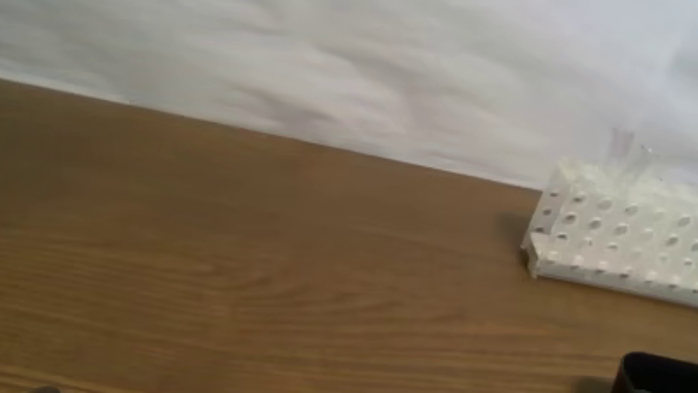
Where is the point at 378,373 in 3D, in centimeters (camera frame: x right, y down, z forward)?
(1.8, 11.0, 34.4)

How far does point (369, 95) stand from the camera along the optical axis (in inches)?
24.13

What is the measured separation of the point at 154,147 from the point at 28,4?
219 millimetres

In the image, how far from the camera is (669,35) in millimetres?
567

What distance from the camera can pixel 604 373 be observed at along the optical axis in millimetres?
387

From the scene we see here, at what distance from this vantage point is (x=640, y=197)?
1.467 ft

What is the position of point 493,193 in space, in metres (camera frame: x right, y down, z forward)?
(0.159, -0.002, 0.617)

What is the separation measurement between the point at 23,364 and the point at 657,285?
47.1 centimetres

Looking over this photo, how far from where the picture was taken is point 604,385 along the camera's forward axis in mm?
375

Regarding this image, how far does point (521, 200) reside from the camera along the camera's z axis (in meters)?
0.61

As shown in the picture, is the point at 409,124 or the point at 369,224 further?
the point at 409,124

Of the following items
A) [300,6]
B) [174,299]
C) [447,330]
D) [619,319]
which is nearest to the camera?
[174,299]

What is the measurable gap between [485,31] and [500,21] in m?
0.02

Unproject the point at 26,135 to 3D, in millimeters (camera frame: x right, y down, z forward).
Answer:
(-306, -58, 524)

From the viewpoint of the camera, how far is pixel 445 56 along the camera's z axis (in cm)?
58.7

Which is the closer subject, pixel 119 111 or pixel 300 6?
pixel 300 6

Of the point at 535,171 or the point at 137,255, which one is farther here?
the point at 535,171

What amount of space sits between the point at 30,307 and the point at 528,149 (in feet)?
1.66

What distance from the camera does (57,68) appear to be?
62.3 centimetres

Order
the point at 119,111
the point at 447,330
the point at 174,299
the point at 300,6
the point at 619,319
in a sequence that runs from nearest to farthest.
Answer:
the point at 174,299, the point at 447,330, the point at 619,319, the point at 300,6, the point at 119,111

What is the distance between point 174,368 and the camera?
1.035ft

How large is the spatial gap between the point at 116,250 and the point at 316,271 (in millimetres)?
147

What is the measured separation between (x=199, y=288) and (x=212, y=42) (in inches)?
12.45
